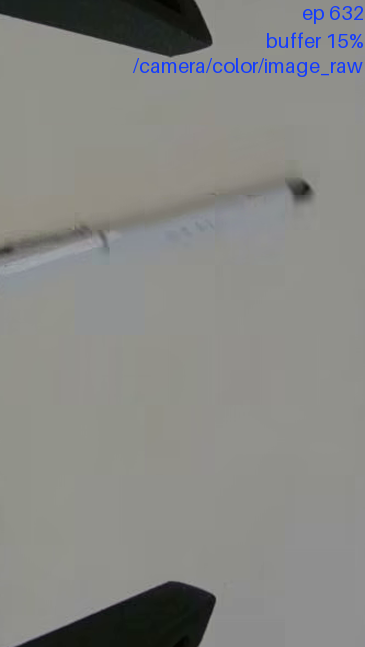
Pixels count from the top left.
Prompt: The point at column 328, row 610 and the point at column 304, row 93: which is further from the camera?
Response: point at column 328, row 610

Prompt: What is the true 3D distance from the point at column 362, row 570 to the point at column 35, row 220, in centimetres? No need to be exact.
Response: 23

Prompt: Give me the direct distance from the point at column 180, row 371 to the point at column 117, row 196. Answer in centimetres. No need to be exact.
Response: 8

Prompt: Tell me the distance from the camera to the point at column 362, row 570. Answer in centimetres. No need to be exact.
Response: 35

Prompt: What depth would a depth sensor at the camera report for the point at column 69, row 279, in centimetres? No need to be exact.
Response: 28

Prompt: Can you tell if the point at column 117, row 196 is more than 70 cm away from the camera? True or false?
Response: False.

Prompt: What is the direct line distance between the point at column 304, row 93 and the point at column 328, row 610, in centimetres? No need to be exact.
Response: 24

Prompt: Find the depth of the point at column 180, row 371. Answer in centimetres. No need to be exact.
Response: 30

